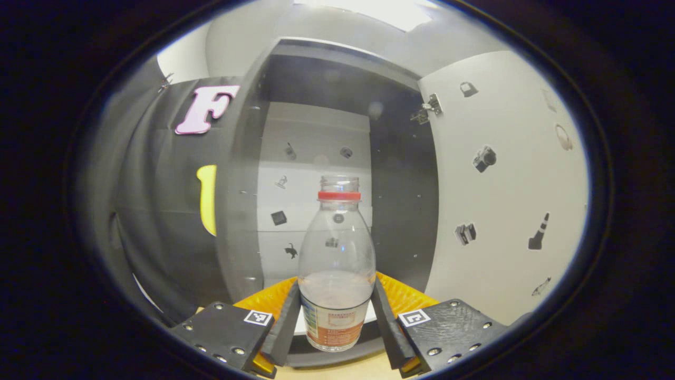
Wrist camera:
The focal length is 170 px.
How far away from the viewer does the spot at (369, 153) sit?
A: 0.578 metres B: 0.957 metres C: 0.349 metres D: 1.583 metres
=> A
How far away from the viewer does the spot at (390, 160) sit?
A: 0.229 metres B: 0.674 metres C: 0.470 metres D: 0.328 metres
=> C
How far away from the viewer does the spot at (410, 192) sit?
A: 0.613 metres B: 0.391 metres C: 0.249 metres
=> B
